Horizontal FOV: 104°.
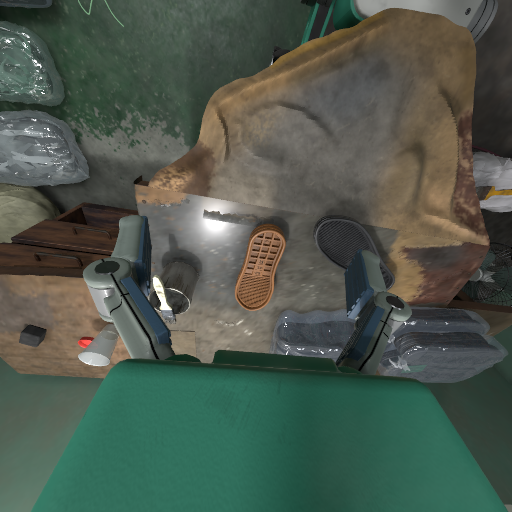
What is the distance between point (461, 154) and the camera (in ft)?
1.43

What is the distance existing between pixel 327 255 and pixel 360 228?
90mm

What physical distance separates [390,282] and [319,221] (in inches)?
10.63

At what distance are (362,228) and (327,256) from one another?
0.306 ft

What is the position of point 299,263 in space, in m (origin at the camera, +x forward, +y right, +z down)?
(0.502, 0.110, 0.019)

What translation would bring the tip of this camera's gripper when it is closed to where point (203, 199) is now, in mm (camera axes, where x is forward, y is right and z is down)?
(273, -105, -108)

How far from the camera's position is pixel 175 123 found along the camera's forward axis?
78.8 centimetres

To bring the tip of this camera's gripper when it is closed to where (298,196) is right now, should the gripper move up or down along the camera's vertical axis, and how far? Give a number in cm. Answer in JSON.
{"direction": "up", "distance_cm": 12.0}

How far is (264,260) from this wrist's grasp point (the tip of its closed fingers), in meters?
0.34

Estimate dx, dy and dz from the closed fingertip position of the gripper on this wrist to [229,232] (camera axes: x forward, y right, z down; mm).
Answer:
(319, -60, -48)

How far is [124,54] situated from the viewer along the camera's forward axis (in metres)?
0.67

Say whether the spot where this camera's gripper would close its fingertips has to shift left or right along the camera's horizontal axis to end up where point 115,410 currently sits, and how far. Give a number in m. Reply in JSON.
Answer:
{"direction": "left", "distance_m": 0.023}

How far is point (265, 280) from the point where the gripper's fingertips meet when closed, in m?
0.39

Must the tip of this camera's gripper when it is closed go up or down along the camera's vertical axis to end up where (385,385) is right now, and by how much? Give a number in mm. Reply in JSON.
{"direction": "down", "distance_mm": 34}

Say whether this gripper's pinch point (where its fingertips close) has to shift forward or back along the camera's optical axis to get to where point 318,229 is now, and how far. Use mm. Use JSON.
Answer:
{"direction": "forward", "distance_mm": 294}

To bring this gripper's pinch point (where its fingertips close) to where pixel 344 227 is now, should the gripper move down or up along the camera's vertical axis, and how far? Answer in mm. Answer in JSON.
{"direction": "up", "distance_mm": 56}

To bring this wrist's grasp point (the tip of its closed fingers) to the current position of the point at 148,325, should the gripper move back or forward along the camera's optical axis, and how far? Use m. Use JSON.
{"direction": "back", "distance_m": 0.066}

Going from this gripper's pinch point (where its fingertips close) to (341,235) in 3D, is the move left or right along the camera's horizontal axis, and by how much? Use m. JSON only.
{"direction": "right", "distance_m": 0.188}

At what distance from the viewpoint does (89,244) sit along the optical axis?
2.342ft

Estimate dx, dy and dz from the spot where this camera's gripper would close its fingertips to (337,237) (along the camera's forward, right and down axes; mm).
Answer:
(317, 181, -36)
